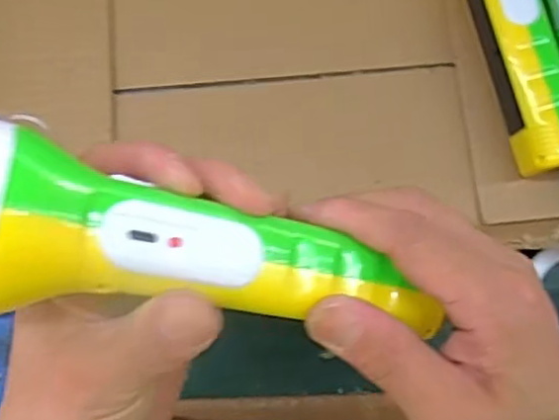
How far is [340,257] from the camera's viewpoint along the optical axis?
225 mm

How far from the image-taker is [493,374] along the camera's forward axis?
8.30 inches

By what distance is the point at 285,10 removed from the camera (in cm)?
41.0

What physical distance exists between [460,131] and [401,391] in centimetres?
21.7

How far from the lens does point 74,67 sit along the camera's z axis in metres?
0.400

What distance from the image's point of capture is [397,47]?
40.4 centimetres

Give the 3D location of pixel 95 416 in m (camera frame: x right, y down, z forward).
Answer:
(-0.055, 0.062, 0.208)

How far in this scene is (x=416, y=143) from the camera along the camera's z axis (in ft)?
1.292

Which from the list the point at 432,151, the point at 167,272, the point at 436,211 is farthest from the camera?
the point at 432,151

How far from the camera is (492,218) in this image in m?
0.380

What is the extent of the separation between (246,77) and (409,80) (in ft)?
0.327

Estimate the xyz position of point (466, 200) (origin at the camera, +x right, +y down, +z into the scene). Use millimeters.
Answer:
(110, -6, 384)

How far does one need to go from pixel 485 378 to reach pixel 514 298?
2.8 centimetres

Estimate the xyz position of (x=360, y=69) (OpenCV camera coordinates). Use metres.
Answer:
(0.050, -0.087, 0.402)

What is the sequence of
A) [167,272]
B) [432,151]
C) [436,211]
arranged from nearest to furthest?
[167,272] → [436,211] → [432,151]

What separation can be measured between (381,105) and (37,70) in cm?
20.6

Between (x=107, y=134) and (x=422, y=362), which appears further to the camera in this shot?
(x=107, y=134)

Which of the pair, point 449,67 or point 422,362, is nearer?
point 422,362

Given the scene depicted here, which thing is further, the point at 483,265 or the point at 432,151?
the point at 432,151

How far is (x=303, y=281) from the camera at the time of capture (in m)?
0.214

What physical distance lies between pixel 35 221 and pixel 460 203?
0.888 feet

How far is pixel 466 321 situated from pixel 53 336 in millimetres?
131

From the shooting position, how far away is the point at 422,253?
0.216 metres
